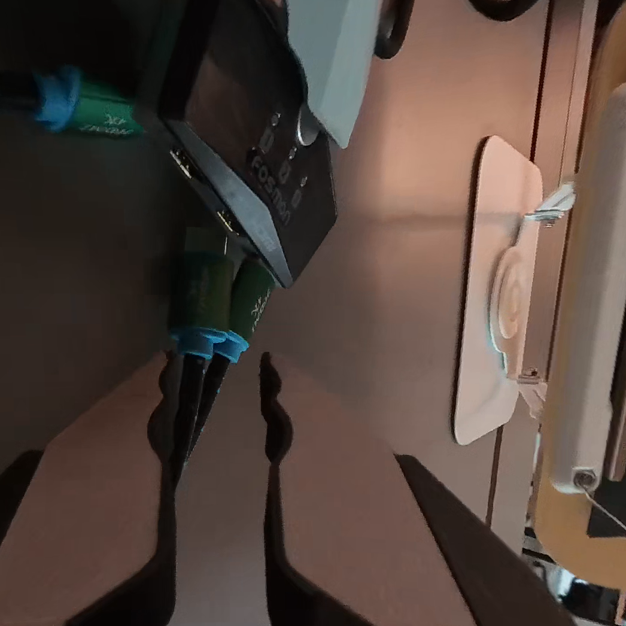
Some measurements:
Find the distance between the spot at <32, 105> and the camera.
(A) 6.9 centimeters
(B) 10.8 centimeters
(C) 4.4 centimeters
B

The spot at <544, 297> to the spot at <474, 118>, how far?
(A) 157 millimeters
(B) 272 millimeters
B

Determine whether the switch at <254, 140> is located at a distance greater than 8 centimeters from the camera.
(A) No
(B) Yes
B

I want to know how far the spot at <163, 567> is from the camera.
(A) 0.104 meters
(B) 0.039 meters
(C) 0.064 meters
C

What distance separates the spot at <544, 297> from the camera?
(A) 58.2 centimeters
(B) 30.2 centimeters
A

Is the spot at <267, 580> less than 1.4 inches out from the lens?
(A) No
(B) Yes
A

